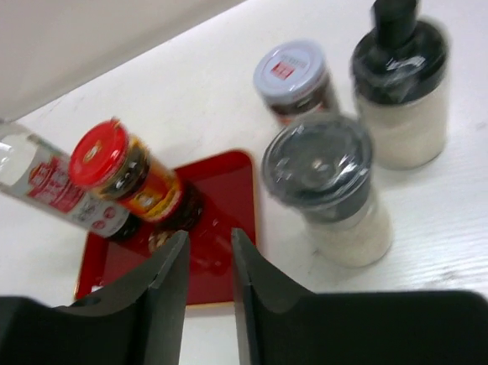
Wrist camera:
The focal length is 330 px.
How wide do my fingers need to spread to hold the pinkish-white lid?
roughly 59 mm

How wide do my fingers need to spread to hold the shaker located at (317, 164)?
roughly 48 mm

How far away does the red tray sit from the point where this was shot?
roughly 382 mm

